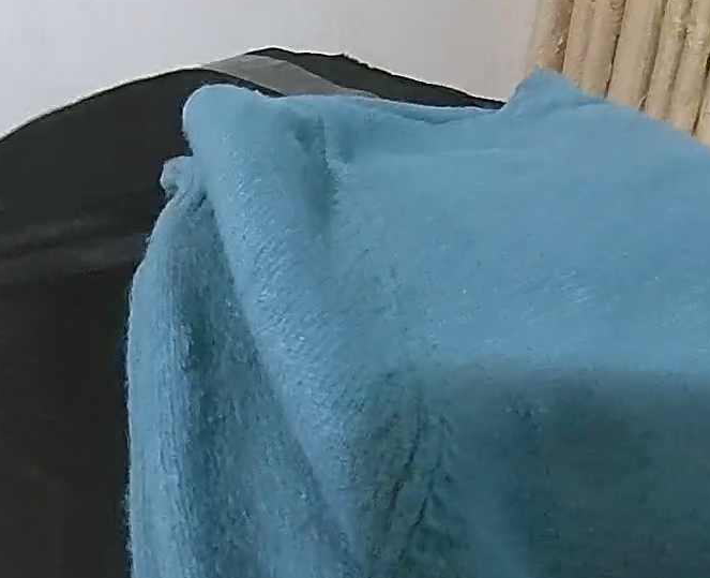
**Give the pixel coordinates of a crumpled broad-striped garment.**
I don't see the crumpled broad-striped garment anywhere in the frame.

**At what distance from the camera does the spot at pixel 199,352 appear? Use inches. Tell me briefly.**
Somewhere near 6.1 inches.

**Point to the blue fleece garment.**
509,405

